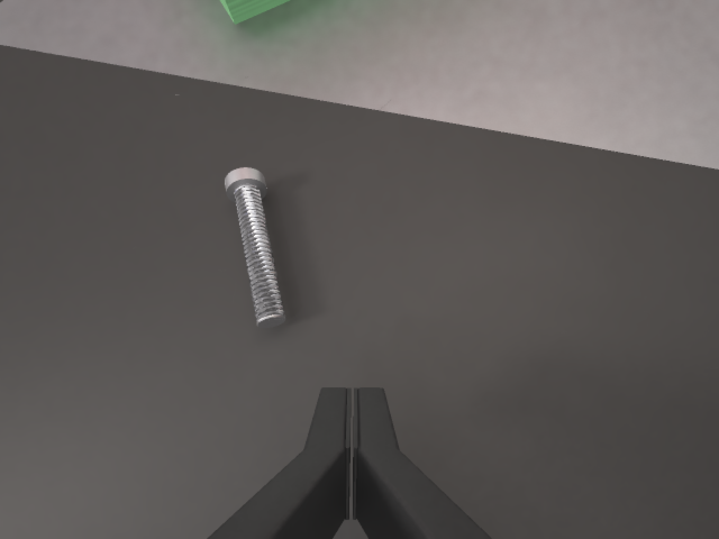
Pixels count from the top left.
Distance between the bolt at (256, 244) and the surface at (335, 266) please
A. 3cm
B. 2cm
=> A. 3cm
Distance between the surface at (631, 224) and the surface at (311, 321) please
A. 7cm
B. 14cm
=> B. 14cm
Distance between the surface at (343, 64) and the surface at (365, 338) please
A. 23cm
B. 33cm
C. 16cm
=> C. 16cm
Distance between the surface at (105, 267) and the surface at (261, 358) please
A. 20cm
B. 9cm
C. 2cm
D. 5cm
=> B. 9cm
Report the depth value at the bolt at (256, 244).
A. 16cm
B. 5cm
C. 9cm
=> A. 16cm
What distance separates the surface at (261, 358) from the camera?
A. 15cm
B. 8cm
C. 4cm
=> A. 15cm
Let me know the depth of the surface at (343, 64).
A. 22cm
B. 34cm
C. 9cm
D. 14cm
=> A. 22cm
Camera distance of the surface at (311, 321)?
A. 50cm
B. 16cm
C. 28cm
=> B. 16cm
